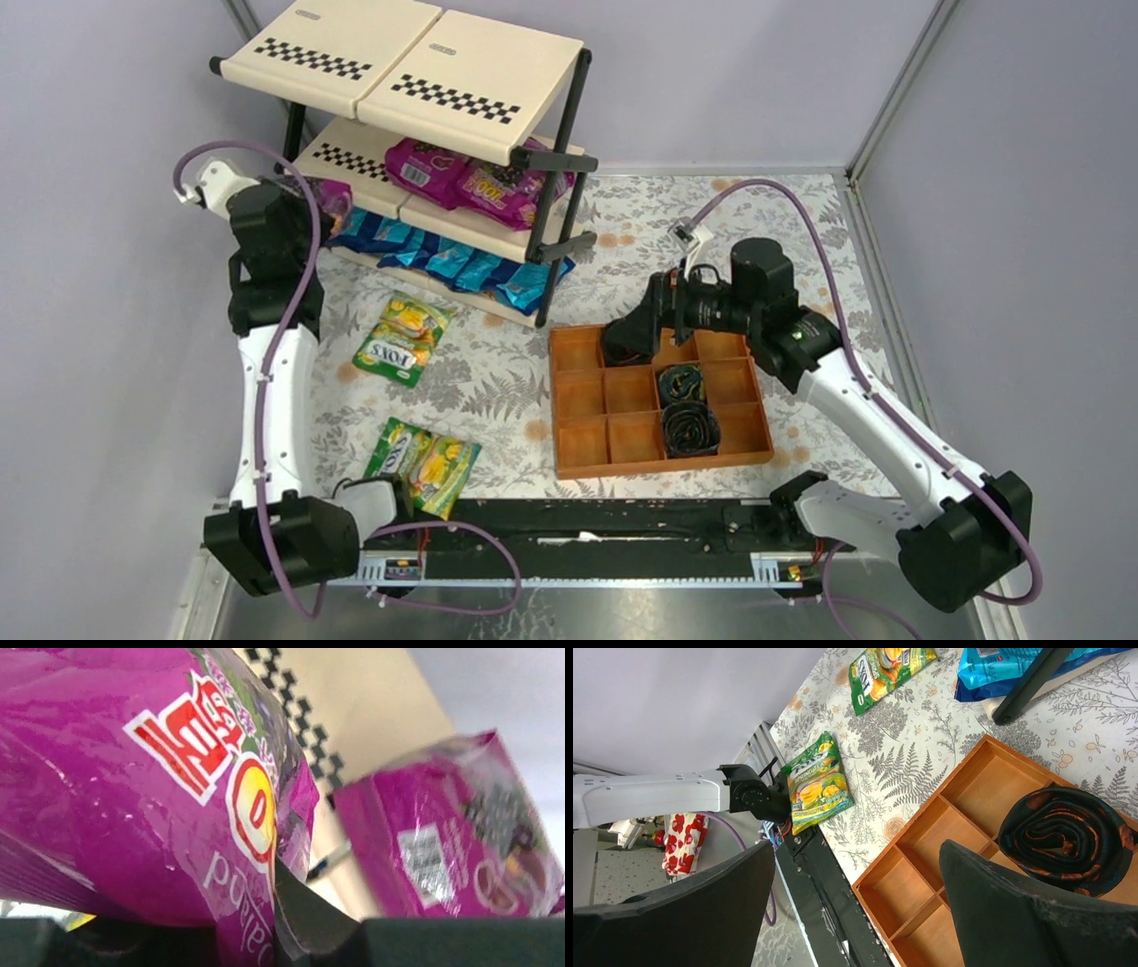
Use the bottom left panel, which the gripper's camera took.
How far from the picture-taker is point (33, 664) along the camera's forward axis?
3.23 inches

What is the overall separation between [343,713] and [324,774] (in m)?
0.06

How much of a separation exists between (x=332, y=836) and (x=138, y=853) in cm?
24.7

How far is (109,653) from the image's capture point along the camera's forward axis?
91 mm

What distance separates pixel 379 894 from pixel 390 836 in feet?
0.15

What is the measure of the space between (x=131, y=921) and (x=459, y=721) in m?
0.52

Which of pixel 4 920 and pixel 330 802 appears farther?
pixel 330 802

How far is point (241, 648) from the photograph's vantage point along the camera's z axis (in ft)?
1.05

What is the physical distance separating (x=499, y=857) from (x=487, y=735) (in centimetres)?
10.1

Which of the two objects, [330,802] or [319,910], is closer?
[319,910]

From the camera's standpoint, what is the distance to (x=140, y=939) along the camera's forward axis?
0.232 feet

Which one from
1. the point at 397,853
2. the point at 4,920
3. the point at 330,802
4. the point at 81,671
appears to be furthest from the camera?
the point at 330,802

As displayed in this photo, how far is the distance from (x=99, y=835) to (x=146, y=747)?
17 mm

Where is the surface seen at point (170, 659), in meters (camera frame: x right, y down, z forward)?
(-0.023, -0.031, 0.092)

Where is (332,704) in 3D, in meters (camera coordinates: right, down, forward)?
(0.039, -0.081, 0.361)

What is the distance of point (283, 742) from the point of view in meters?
0.14

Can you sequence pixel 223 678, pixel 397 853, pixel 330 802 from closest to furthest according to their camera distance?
pixel 223 678 → pixel 397 853 → pixel 330 802

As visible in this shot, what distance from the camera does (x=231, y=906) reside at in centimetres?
8.2

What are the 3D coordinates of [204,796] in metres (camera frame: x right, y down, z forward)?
(-0.014, -0.002, 0.082)

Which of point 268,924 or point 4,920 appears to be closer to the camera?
point 4,920

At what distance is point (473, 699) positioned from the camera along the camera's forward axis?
50.9 cm

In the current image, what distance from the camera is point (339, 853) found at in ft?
1.01

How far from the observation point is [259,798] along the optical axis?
0.325ft
